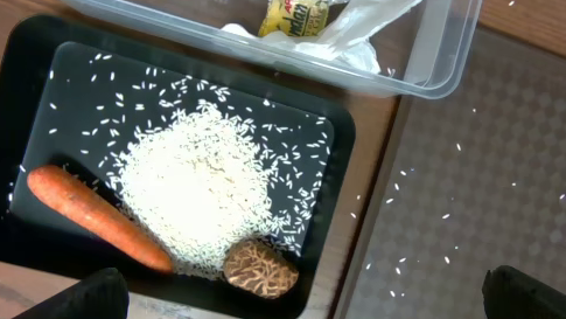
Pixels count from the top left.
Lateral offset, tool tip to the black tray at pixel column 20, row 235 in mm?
Left: 243 mm
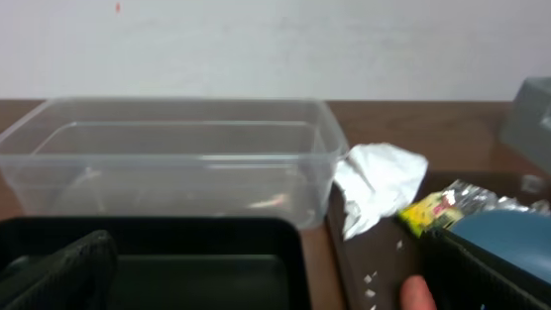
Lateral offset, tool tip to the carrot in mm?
Right: 116 mm
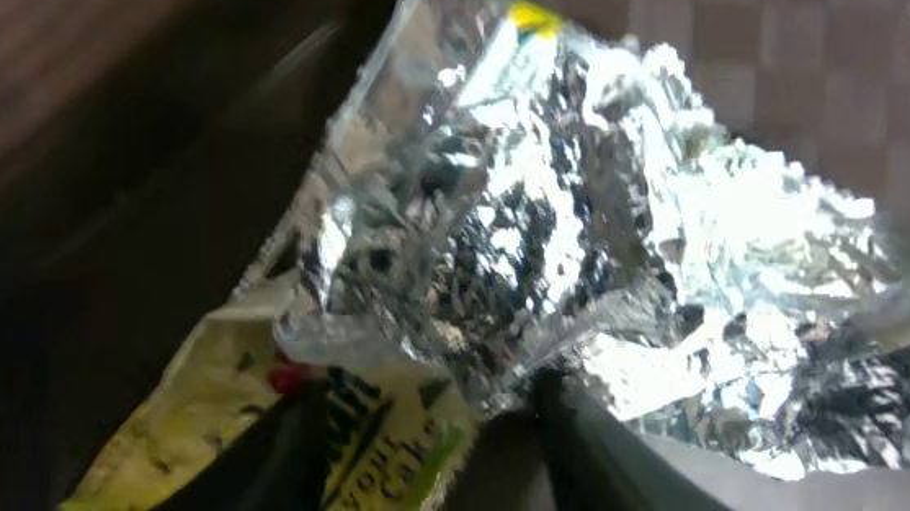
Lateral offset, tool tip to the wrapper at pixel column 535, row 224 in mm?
Right: 16 mm
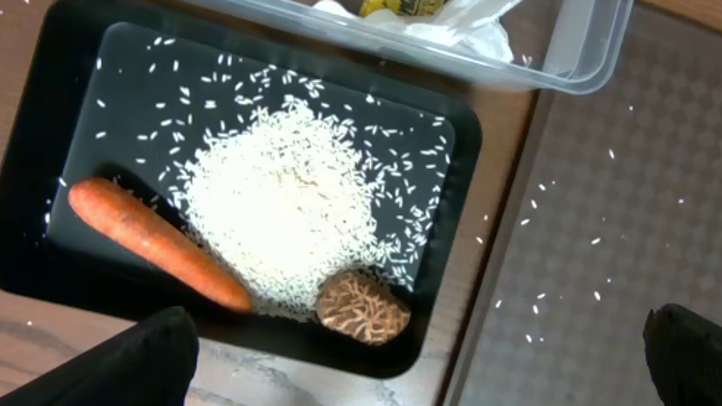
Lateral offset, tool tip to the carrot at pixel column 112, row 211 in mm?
Left: 195 mm
